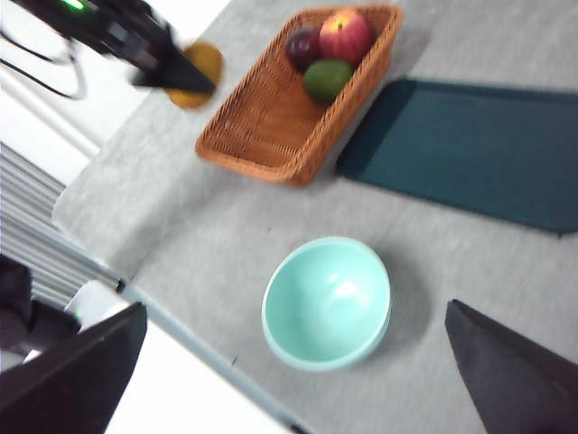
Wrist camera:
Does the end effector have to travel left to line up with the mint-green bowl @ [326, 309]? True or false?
False

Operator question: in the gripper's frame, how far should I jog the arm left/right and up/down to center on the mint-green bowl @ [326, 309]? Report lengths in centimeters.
Right by 3 centimeters, down by 16 centimeters

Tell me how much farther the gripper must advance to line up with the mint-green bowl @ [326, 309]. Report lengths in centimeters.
Roughly 24 centimeters

